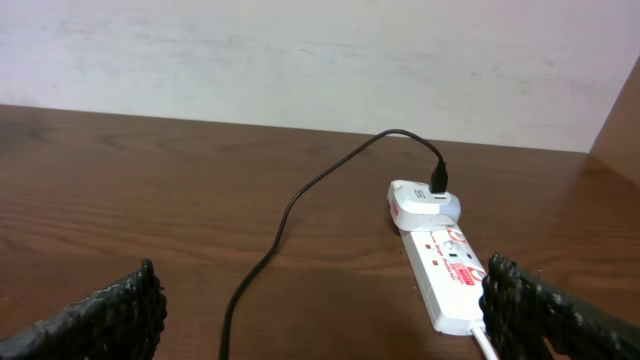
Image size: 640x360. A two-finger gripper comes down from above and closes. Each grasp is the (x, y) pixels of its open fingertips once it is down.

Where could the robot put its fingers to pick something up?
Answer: [[398, 253], [484, 273]]

